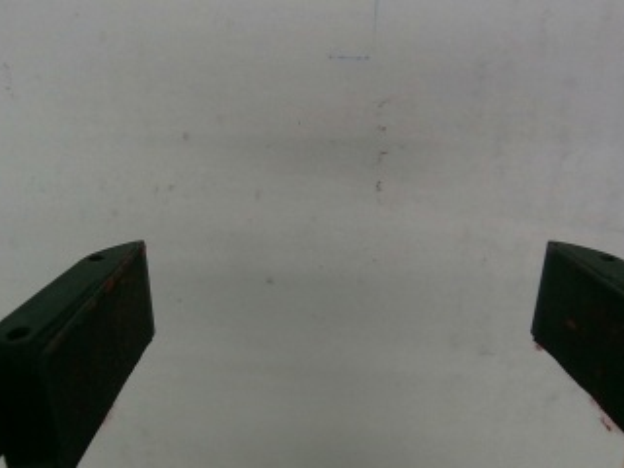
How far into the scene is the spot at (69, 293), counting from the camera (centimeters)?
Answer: 6.9 cm
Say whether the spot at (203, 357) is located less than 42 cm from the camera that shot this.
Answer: yep
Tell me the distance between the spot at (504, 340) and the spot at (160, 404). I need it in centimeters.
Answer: 17.3 cm
